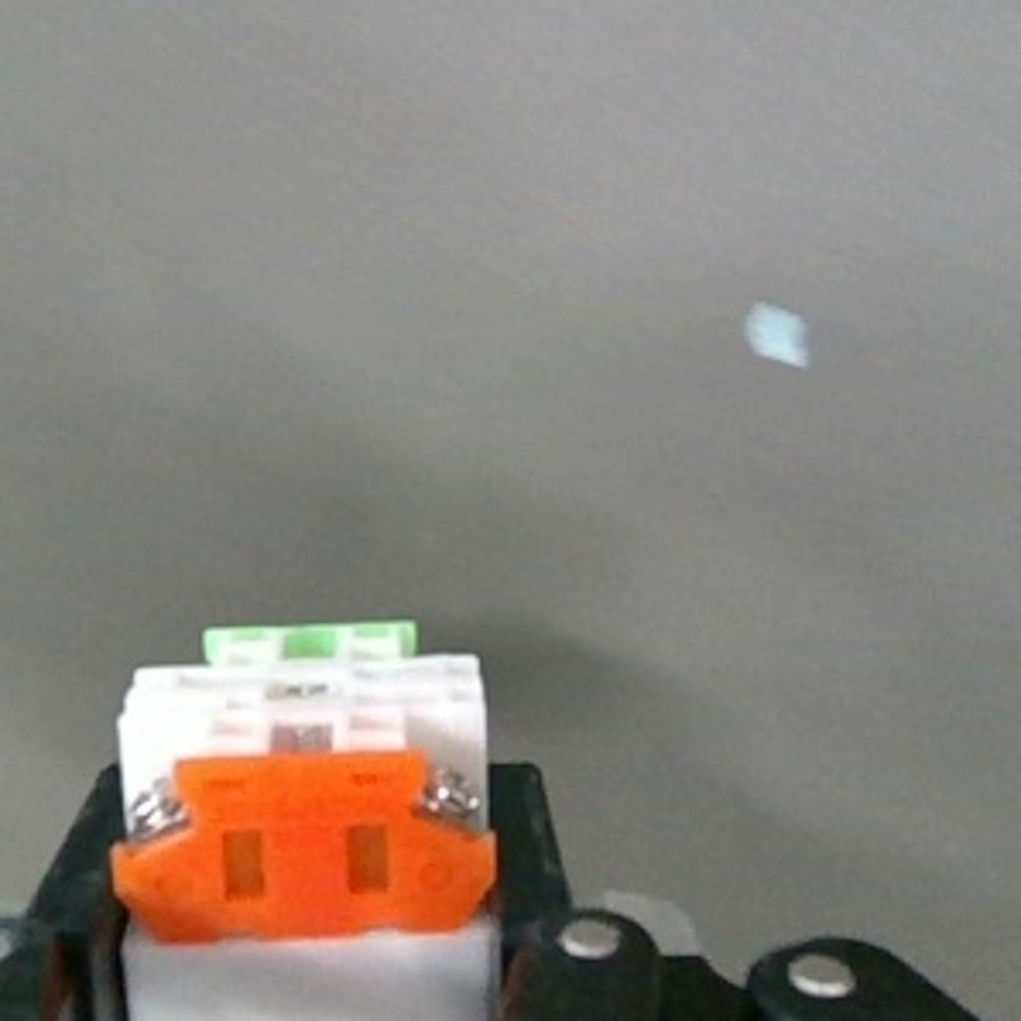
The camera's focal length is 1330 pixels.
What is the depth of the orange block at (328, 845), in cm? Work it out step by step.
Real size ≈ 3.7 cm
Edges: (113, 853), (490, 839)
Apparent size = √((490 − 113)² + (853 − 839)²) = 377 px
Depth = focal length × real size ÷ apparent size = 1330 × 3.7 ÷ 377 = 13.1 cm
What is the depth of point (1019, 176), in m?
0.152
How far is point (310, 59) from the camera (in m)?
0.172
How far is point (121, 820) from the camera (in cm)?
14.4
